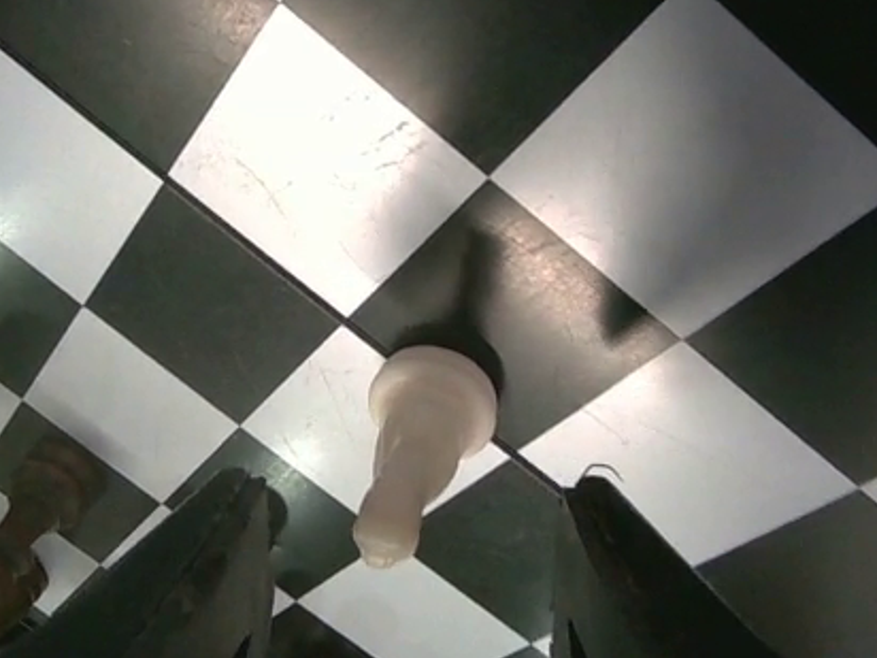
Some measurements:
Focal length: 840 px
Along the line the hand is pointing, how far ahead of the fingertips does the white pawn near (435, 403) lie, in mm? 16 mm
